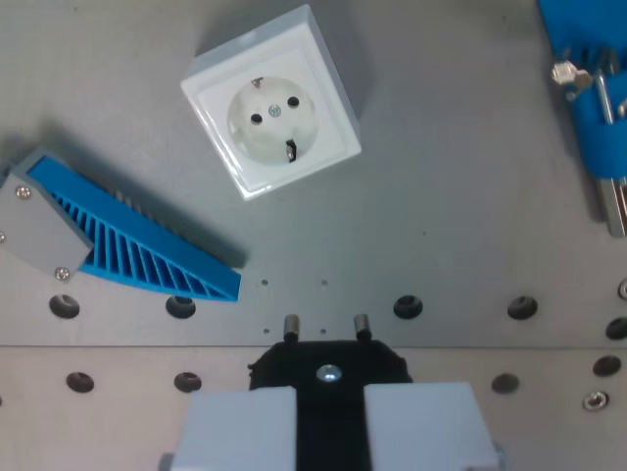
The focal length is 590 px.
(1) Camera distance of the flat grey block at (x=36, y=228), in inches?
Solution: The camera is separated from the flat grey block at (x=36, y=228) by 11.4 inches.
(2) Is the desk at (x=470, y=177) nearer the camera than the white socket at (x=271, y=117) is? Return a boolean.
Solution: False
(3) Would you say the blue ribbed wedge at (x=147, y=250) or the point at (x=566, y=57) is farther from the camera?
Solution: In terms of distance to the camera, between the blue ribbed wedge at (x=147, y=250) and the point at (x=566, y=57) the larger belongs to the blue ribbed wedge at (x=147, y=250).
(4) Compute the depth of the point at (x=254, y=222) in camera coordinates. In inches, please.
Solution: From the viewpoint of this photo, the point at (x=254, y=222) is 13.3 inches away.
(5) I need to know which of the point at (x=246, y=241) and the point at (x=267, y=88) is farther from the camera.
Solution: Of the two, the point at (x=246, y=241) and the point at (x=267, y=88), the farther is the point at (x=246, y=241).
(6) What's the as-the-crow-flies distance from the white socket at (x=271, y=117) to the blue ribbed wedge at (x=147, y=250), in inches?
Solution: The vector from the white socket at (x=271, y=117) to the blue ribbed wedge at (x=147, y=250) has a length of 4.0 inches.
